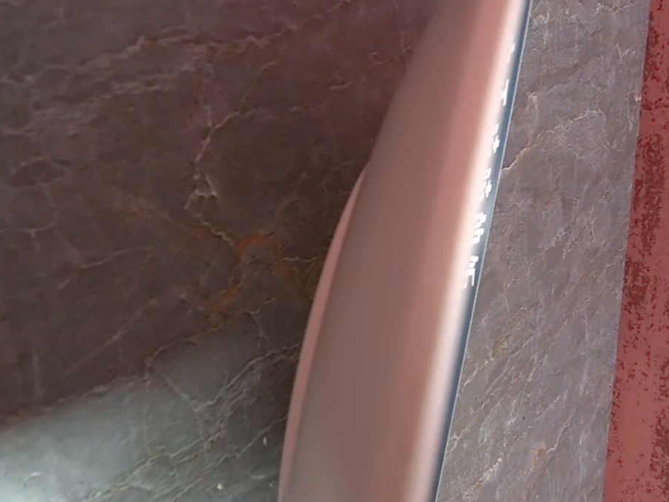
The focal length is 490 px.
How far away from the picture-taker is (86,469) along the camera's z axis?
0.112 m

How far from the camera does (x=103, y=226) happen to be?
10.9 cm

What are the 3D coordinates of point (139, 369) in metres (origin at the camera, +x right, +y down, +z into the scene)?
(-0.049, 0.028, 0.119)

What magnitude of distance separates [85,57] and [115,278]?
0.046 m

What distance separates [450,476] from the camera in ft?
0.785

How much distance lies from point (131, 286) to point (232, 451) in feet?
0.189

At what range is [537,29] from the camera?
25.2 cm

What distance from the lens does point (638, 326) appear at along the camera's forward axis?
474 millimetres

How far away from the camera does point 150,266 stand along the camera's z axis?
118 millimetres

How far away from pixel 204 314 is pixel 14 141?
0.059m

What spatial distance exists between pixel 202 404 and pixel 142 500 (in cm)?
2.6

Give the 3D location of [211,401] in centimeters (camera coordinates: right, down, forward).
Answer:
(-3.5, 3.9, 13.5)

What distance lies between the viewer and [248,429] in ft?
0.478

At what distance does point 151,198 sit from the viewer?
4.60 inches

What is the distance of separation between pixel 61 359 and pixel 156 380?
25 mm

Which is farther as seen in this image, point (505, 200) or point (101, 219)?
point (505, 200)

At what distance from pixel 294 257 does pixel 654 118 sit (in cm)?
41.9

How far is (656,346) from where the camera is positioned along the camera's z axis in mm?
465

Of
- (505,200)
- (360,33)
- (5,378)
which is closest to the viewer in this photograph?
(5,378)

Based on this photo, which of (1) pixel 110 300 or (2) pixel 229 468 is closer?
(1) pixel 110 300

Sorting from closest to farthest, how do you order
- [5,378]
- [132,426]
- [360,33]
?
[5,378]
[132,426]
[360,33]

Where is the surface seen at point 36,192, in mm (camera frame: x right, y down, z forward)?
(-63, -11, 98)

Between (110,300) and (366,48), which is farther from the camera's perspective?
(366,48)
